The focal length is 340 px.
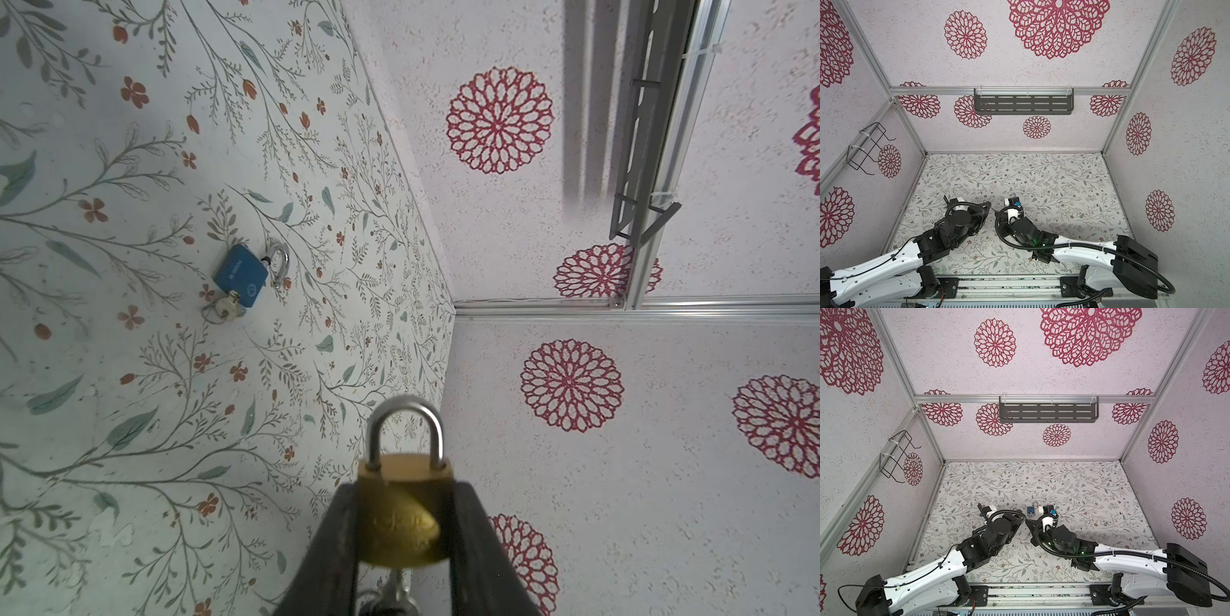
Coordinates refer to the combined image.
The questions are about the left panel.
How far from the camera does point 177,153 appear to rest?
0.246 metres

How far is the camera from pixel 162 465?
23.4cm

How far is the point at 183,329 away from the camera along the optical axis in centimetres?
24.9

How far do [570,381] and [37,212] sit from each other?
33.16 inches

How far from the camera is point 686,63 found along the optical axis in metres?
0.418

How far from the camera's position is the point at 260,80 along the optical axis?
31.6 cm

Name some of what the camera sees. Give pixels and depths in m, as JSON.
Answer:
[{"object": "brass padlock", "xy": [403, 520], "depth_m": 0.076}]

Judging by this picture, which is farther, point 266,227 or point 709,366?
point 709,366

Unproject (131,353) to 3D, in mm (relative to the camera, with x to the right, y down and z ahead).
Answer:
(-178, 26, 217)

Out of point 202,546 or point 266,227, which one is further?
point 266,227

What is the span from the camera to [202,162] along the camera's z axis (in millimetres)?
264

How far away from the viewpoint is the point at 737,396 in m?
0.652

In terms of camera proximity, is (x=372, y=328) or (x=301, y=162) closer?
(x=301, y=162)

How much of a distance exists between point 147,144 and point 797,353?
1007mm

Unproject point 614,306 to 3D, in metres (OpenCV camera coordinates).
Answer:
(0.475, -0.005, 0.806)

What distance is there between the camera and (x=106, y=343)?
0.205 m

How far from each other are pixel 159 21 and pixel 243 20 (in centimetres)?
8.8

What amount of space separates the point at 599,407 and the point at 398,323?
1.560ft
